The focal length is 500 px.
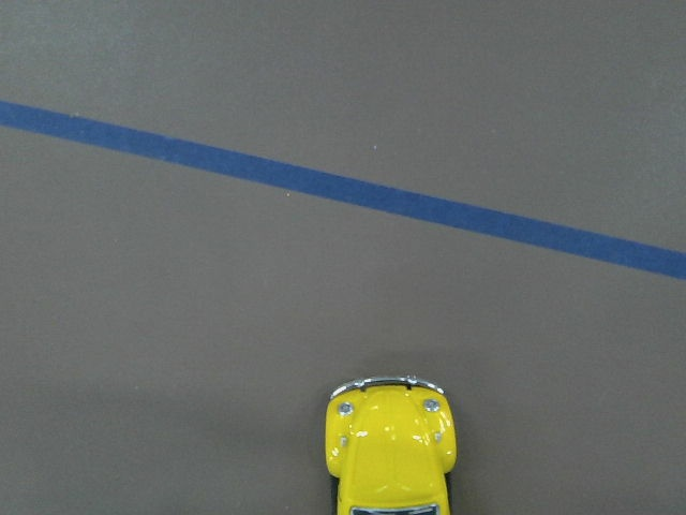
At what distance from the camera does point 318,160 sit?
19.7 cm

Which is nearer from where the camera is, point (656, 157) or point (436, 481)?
point (436, 481)

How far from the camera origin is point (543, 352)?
7.68 inches

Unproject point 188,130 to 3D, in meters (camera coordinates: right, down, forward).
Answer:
(-0.062, -0.052, 0.199)

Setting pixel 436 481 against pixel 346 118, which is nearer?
pixel 436 481

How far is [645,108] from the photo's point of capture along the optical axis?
19.6cm

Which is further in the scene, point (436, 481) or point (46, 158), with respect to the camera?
point (46, 158)

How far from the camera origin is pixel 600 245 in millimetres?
195

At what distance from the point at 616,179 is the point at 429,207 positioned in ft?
0.244

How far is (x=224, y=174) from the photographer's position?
0.198m

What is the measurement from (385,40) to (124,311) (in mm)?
149

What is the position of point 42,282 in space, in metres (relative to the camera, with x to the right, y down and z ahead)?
(-0.121, 0.009, 0.200)

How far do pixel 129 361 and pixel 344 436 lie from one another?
9.2 cm

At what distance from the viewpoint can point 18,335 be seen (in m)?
0.199

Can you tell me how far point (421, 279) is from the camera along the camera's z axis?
0.196 meters

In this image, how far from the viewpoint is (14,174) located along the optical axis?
0.200 m

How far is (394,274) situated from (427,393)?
0.047m

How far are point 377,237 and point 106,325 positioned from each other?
114 mm

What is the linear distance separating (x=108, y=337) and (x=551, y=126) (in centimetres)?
19.4

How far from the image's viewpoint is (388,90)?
197mm

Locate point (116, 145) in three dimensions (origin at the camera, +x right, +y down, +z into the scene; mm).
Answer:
(-91, -46, 200)
